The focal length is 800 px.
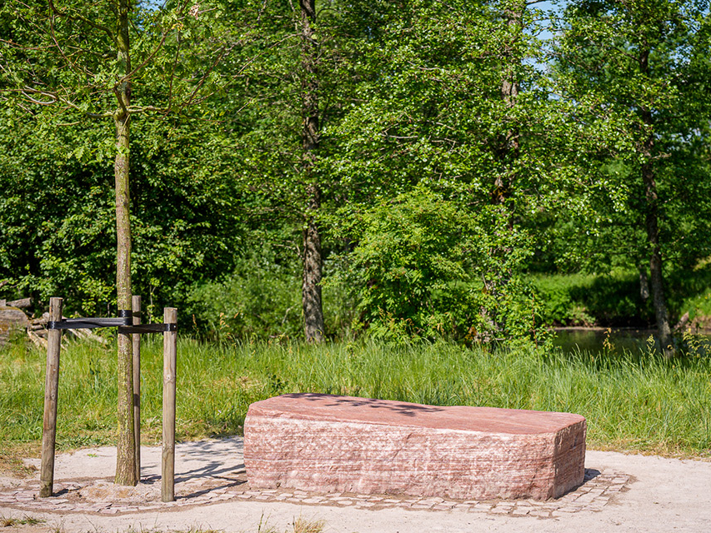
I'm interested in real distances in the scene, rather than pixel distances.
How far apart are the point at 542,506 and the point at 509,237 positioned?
21.5ft

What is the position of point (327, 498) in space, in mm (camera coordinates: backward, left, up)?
(-5594, 188, -1617)

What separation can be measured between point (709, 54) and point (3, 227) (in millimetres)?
14582

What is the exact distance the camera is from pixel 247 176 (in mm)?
14050

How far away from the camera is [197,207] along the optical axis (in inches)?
581

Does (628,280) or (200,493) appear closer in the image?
(200,493)

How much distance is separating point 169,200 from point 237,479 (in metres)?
8.92

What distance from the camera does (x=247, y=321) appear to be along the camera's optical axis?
1473cm

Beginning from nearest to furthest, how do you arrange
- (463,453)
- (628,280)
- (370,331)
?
(463,453), (370,331), (628,280)

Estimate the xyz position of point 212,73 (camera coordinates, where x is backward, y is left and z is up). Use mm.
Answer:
(-6436, 1124, 1530)

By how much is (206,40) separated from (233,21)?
7081mm

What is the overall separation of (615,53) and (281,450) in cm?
1293

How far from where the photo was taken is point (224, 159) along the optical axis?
14300mm

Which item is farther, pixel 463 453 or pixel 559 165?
pixel 559 165

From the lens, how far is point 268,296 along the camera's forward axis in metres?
14.9

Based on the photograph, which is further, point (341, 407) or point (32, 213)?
point (32, 213)

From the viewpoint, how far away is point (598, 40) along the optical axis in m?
14.6

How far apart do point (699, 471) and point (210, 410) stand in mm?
5127

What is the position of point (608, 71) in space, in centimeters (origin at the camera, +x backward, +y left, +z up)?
(-1706, -552, 426)

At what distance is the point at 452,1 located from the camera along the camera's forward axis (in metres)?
13.7

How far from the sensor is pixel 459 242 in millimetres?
11795

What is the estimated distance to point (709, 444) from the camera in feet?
23.1

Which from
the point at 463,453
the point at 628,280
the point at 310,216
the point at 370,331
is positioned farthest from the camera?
the point at 628,280
